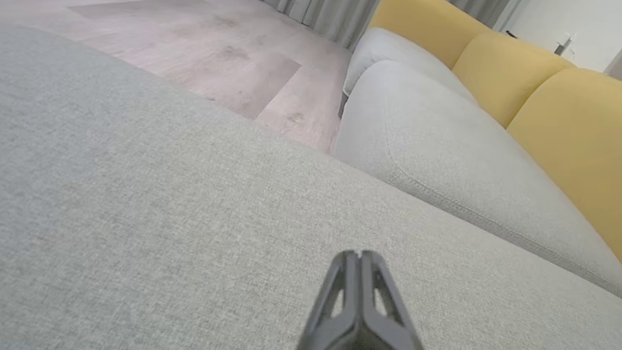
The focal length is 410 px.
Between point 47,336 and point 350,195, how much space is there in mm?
239

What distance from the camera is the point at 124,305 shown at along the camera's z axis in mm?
171

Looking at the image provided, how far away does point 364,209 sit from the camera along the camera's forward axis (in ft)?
1.102

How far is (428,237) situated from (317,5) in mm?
3506

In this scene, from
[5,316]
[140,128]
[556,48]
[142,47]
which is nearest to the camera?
[5,316]

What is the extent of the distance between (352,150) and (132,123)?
555 millimetres

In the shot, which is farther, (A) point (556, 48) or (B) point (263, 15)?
(B) point (263, 15)

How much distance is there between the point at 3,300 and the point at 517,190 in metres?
0.735

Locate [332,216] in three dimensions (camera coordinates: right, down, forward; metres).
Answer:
(0.016, 0.030, 0.301)

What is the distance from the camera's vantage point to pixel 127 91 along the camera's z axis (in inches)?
13.90

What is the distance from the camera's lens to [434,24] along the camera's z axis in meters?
2.662

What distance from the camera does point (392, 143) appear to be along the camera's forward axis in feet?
2.329

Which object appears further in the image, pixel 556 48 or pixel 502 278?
pixel 556 48

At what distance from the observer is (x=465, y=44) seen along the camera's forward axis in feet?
8.643

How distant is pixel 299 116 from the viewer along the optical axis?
1.655 m

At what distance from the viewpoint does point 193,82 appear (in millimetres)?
1459

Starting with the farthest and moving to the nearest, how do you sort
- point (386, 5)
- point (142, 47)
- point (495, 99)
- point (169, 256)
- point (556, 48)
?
1. point (386, 5)
2. point (556, 48)
3. point (495, 99)
4. point (142, 47)
5. point (169, 256)

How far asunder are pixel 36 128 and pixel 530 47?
6.788ft

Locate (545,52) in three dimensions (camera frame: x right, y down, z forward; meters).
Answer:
(1.008, -0.533, 1.742)

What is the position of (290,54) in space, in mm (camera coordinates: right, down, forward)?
(-107, -677, 2477)

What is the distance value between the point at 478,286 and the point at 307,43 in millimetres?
2833

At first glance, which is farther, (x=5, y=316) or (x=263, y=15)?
(x=263, y=15)

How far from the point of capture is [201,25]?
6.877 feet
